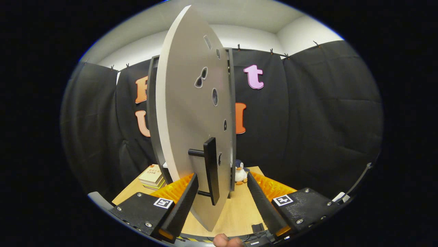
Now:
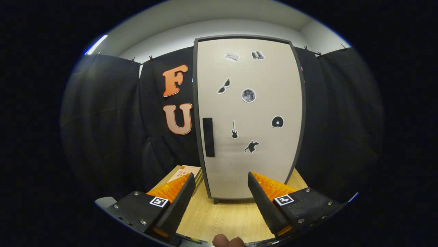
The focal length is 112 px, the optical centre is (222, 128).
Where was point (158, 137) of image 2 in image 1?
[132, 140]
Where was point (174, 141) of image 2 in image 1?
[146, 143]
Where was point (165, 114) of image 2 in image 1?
[137, 119]
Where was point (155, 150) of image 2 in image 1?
[130, 152]
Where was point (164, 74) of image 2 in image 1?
[137, 82]
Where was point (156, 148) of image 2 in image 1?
[131, 150]
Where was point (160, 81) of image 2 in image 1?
[134, 88]
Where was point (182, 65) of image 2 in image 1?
hidden
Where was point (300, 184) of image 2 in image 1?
hidden
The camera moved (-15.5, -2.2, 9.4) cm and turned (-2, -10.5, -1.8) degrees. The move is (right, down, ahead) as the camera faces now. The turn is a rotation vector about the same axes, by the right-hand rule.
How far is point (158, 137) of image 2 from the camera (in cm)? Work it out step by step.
Match in image 1: (132, 140)
Lens distortion: too large to triangulate
Depth ≈ 97.6 cm
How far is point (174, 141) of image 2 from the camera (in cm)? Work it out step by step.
Match in image 1: (146, 143)
Lens distortion: too large to triangulate
Depth ≈ 101.3 cm
